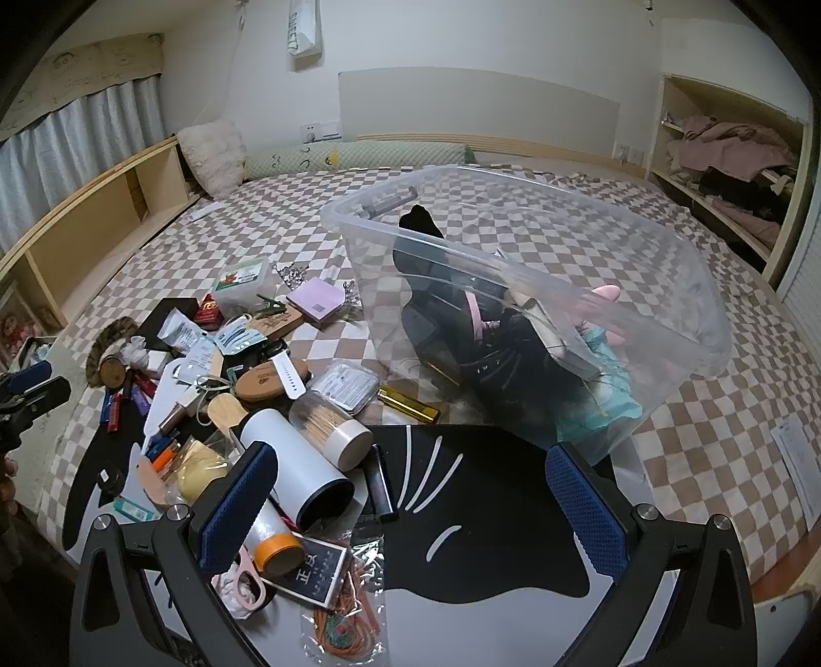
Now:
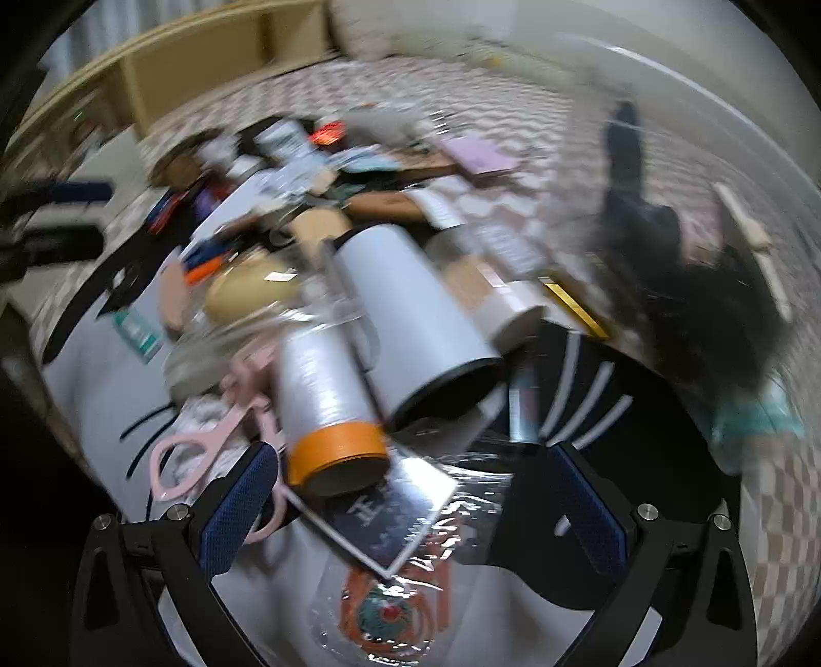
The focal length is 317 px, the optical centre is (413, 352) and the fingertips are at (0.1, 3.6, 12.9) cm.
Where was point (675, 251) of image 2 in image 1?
[471, 332]
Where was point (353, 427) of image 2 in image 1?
[278, 536]
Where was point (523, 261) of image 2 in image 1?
[360, 389]
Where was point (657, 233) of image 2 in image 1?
[456, 320]
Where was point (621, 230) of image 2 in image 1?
[431, 328]
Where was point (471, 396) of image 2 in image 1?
[338, 501]
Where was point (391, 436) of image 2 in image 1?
[302, 535]
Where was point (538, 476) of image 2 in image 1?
[402, 531]
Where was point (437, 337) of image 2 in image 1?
[304, 475]
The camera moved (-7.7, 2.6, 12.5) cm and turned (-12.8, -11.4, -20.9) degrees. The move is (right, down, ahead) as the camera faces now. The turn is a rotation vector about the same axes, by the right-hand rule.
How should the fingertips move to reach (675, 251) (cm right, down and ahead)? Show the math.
Same point in image 1: (471, 332)
Lens distortion: too large to triangulate
Depth ≈ 18.6 cm
Right of the camera ≈ 21.7 cm
Down from the camera ≈ -8.4 cm
From the fingertips = (right, down, depth) - fingertips = (21.7, -8.4, 18.6) - (0.1, 3.6, 12.9) = (21.6, -12.0, 5.7) cm
Between the fingers? no
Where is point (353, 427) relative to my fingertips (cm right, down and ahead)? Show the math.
Same point in image 1: (278, 536)
Lens distortion: too large to triangulate
Depth ≈ 12.0 cm
Right of the camera = (x - centre x) · depth / focal length = (353 - 413) · 12.0 / 317 = -2.3 cm
Down from the camera = (y - centre y) · depth / focal length = (427 - 352) · 12.0 / 317 = 2.8 cm
From the fingertips = (right, down, depth) - fingertips = (-2.3, 2.8, 12.0) - (0.1, 3.6, 12.9) = (-2.4, -0.8, -0.9) cm
Between the fingers? maybe
